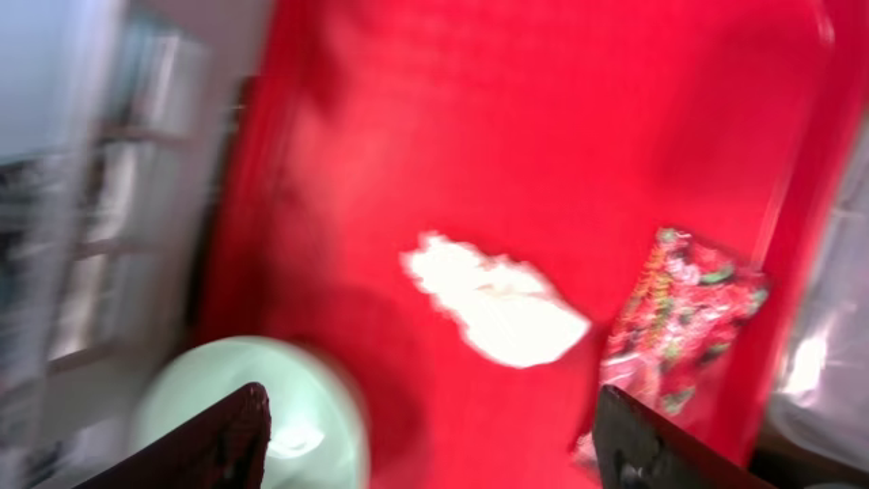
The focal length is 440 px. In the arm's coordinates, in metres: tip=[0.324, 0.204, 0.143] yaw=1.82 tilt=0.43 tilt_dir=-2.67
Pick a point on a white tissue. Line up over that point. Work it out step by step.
White tissue: pixel (496, 296)
Spot straight below the gripper: (457, 304)
Offset right in the image ~ 0.020 m
Offset up in the image ~ 0.006 m
Image right, in the arm's axes = (cos(yaw), sin(yaw)) = (cos(1.82), sin(1.82)) = (-0.247, 0.969)
Image up, in the arm's axes = (-sin(yaw), cos(yaw)) = (-0.969, -0.247)
Move = offset right * image right + offset up * image up = 0.020 * (-0.247, 0.969) + 0.006 * (-0.969, -0.247) = (-0.011, 0.018) m
New position = tip + move = (0.324, 0.204) + (-0.011, 0.018) = (0.313, 0.222) m
Distance to move = sqrt((-0.011)**2 + 0.018**2) = 0.021 m
Lined up already (within 0.02 m)? 0.021 >= 0.02, so no
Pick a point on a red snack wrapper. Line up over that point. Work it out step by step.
Red snack wrapper: pixel (701, 292)
Spot straight below the gripper: (457, 304)
Offset right in the image ~ 0.125 m
Offset up in the image ~ 0.009 m
Image right, in the arm's axes = (cos(yaw), sin(yaw)) = (cos(1.82), sin(1.82)) = (-0.247, 0.969)
Image up, in the arm's axes = (-sin(yaw), cos(yaw)) = (-0.969, -0.247)
Move = offset right * image right + offset up * image up = 0.125 * (-0.247, 0.969) + 0.009 * (-0.969, -0.247) = (-0.040, 0.119) m
New position = tip + move = (0.324, 0.204) + (-0.040, 0.119) = (0.284, 0.323) m
Distance to move = sqrt((-0.040)**2 + 0.119**2) = 0.126 m
Lined up already (within 0.02 m)? 0.126 >= 0.02, so no
